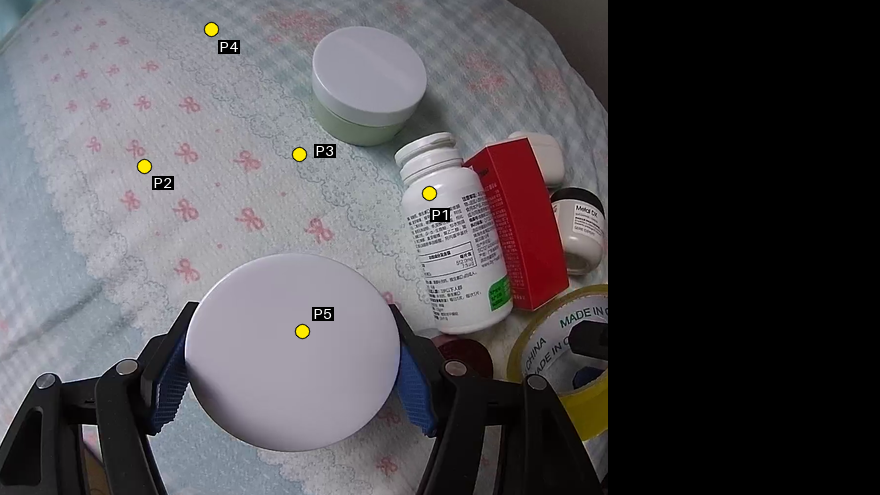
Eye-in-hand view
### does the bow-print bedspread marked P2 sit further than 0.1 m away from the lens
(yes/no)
Yes

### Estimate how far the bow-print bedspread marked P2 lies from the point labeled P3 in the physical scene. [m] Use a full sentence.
The segment joining the point labeled P3 and the bow-print bedspread marked P2 has a length of 0.103 m.

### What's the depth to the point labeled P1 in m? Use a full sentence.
Relative to the camera, the point labeled P1 sits at a depth of 0.141 m.

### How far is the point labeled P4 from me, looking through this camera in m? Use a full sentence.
From the lens, the point labeled P4 is about 0.190 m away.

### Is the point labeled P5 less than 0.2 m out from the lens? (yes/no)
Yes

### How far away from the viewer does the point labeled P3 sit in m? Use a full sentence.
The point labeled P3 has a depth from the camera of 0.179 m.

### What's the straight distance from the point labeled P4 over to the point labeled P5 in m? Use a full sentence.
The distance separating the point labeled P4 and the point labeled P5 is roughly 0.238 m.

